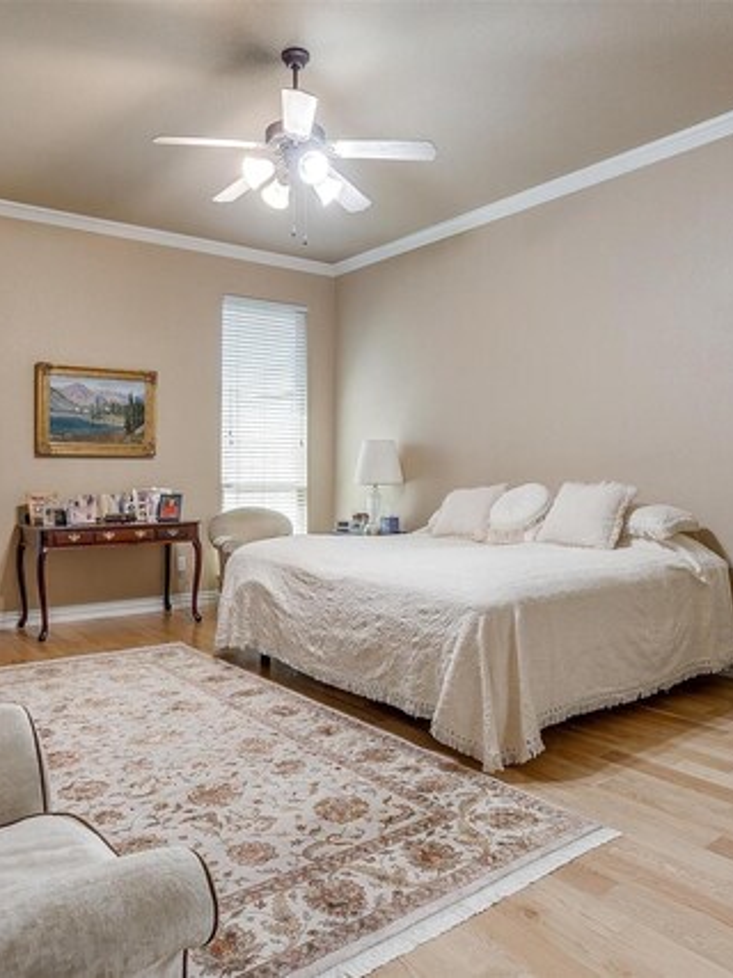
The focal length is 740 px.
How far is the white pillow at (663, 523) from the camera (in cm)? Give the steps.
Edges: (625, 524), (700, 524)
Physical size: about 38.7 cm
Size in pixels = 700 - 625 = 75 px
Distance = focal length * physical size / size in pixels = 740 * 38.7 / 75 = 381.8 cm
